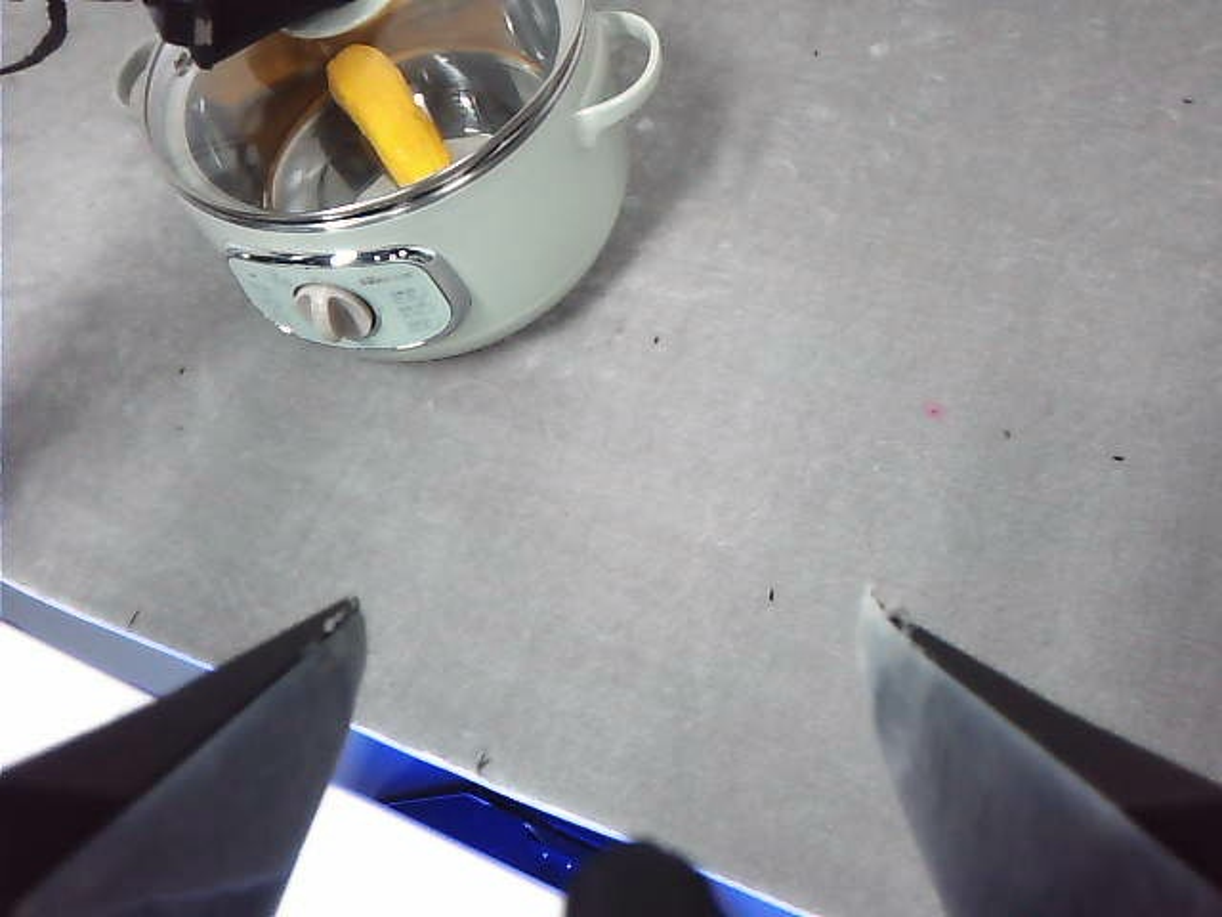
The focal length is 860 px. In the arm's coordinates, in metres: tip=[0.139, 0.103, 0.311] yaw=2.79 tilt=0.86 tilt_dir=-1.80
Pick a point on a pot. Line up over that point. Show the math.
Pot: pixel (514, 209)
Spot straight below the gripper: (717, 832)
Error right in the picture ≈ -0.084 m
Error up in the picture ≈ 0.272 m
Picture right, in the arm's axes = (cos(yaw), sin(yaw)) = (cos(2.79), sin(2.79)) = (-0.939, 0.344)
Picture up, in the arm's axes = (-sin(yaw), cos(yaw)) = (-0.344, -0.939)
Move = error right × picture right + error up × picture up = -0.084 × (-0.939, 0.344) + 0.272 × (-0.344, -0.939) = (-0.015, -0.284) m
Goal = tip + move = (0.139, 0.103) + (-0.015, -0.284) = (0.124, -0.181) m
Distance to move = √((-0.015)² + (-0.284)²) = 0.284 m
Already lined up (within 0.02 m)? 0.284 ≥ 0.02, so no
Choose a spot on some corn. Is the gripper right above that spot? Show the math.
Corn: pixel (386, 113)
Spot straight below the gripper: (717, 832)
Error right in the picture ≈ -0.164 m
Error up in the picture ≈ 0.359 m
Picture right, in the arm's axes = (cos(yaw), sin(yaw)) = (cos(2.79), sin(2.79)) = (-0.939, 0.344)
Picture up, in the arm's axes = (-sin(yaw), cos(yaw)) = (-0.344, -0.939)
Move = error right × picture right + error up × picture up = -0.164 × (-0.939, 0.344) + 0.359 × (-0.344, -0.939) = (0.031, -0.394) m
Goal = tip + move = (0.139, 0.103) + (0.031, -0.394) = (0.170, -0.291) m
Distance to move = √(0.031² + (-0.394)²) = 0.395 m
Lined up (within 0.02 m)? 0.395 ≥ 0.02, so no
